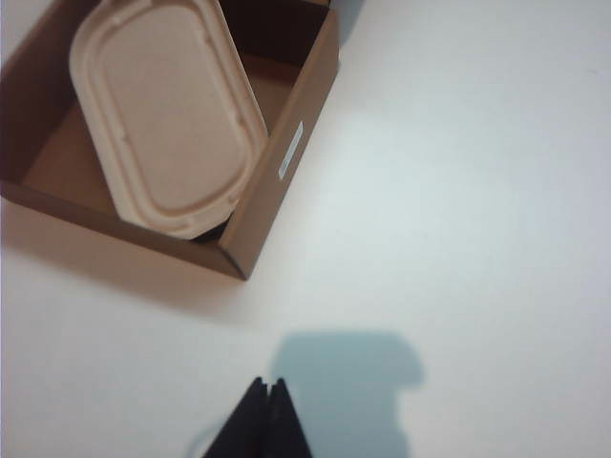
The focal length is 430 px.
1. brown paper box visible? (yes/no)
Yes
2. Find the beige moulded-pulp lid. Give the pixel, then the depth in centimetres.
<163, 114>, 31.1 centimetres
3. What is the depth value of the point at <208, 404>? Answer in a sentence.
Seen from the camera, the point at <208, 404> lies at a depth of 26.6 centimetres.
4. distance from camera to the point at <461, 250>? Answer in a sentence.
Relative to the camera, the point at <461, 250> sits at a depth of 28.6 centimetres.
